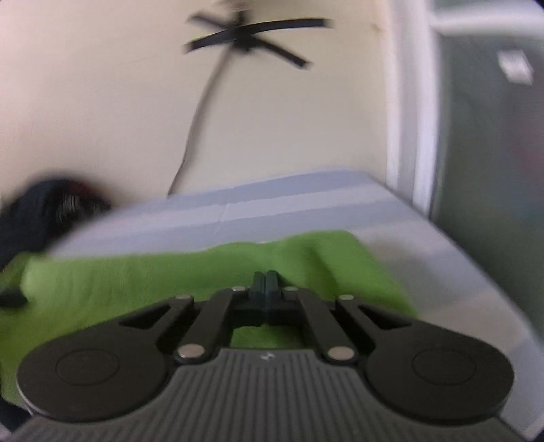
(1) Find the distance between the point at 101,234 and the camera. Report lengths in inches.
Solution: about 13.2 in
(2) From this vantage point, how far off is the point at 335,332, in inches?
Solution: about 2.6 in
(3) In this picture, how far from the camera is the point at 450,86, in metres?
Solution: about 0.240 m
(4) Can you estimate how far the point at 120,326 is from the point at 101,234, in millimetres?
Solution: about 353 mm
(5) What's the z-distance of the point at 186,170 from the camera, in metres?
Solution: about 0.425 m
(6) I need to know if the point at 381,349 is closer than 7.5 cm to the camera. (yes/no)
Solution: yes
